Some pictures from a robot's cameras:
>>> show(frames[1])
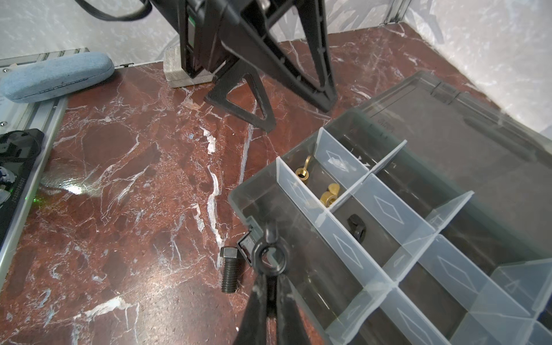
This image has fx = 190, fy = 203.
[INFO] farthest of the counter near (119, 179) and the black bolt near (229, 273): The counter.
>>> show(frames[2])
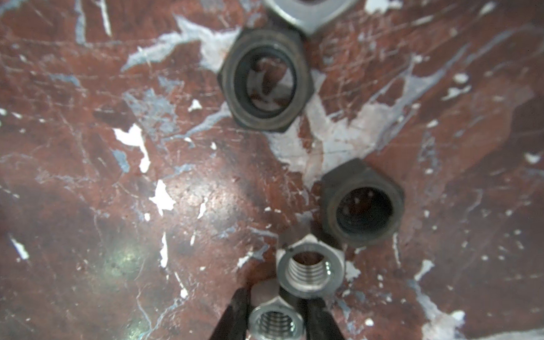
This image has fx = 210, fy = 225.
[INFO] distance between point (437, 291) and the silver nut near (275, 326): 69 millimeters.
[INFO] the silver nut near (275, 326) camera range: 89 millimeters.
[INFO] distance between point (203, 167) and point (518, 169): 107 millimeters.
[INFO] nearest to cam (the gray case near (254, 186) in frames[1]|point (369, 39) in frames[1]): The gray case near (254, 186) in frames[1].
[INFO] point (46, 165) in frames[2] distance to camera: 86 millimeters.
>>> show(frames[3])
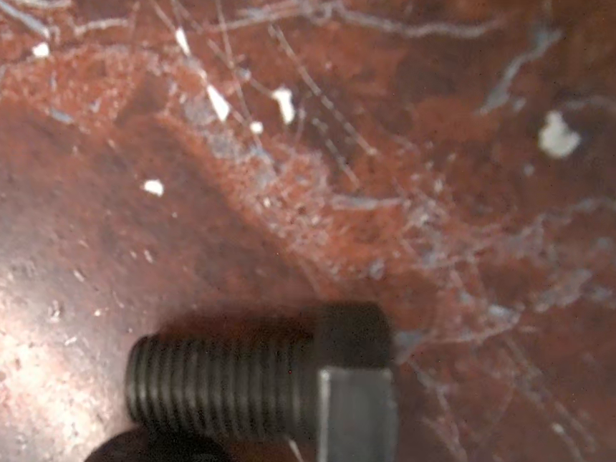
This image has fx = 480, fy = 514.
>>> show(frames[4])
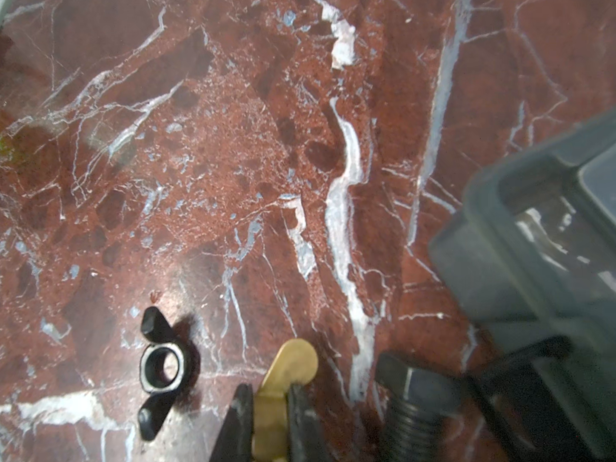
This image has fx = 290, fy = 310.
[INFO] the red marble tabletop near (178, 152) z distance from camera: 141 millimeters.
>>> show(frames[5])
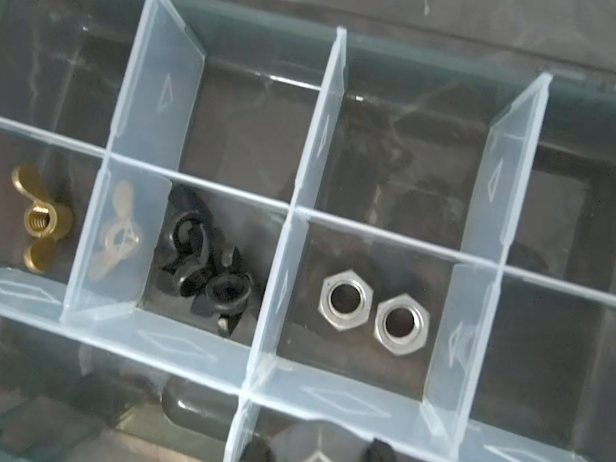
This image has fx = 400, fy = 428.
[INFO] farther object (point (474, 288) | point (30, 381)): Point (30, 381).
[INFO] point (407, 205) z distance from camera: 192 millimeters.
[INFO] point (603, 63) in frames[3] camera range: 95 millimeters.
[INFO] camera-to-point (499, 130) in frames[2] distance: 66 millimeters.
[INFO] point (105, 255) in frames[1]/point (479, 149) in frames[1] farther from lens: Point (479, 149) in frames[1].
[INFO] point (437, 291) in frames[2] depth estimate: 86 millimeters.
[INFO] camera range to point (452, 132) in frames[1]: 293 millimeters.
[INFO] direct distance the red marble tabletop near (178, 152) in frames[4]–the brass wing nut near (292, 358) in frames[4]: 109 millimeters.
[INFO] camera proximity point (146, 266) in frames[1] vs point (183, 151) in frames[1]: Point (146, 266) in frames[1].
